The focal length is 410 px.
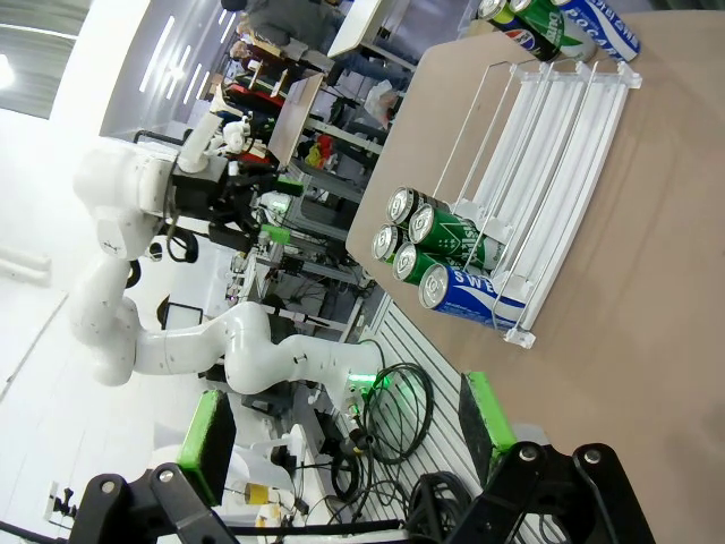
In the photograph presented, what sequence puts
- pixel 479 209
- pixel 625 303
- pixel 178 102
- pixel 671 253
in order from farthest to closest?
pixel 178 102, pixel 479 209, pixel 625 303, pixel 671 253

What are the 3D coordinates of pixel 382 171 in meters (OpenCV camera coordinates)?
(0.047, -0.286, 1.025)

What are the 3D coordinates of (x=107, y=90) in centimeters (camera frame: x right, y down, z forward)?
(-272.7, -205.8, 342.7)

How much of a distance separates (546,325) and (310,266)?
8.173 ft

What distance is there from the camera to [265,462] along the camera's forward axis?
3.259ft

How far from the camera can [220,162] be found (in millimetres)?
497

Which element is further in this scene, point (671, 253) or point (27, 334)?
point (27, 334)

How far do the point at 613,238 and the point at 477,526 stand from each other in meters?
0.426

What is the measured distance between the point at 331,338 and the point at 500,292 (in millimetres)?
2764

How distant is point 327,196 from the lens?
10.135 ft

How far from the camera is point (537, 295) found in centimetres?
47.8

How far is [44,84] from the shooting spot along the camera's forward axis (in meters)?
3.076

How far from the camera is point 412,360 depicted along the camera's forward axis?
948 millimetres

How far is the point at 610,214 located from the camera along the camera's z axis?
41.3 cm

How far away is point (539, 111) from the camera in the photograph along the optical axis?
54.2cm

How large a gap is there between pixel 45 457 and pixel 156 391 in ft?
4.021

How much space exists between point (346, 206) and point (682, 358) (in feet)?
9.574

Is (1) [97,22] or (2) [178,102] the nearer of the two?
(1) [97,22]

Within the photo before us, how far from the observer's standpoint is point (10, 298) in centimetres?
283.7

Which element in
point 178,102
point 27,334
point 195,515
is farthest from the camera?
point 178,102

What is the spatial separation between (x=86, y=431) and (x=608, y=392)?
291.2 cm

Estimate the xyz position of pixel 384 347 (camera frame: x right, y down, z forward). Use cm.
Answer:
(5.5, 16.7, 107.4)
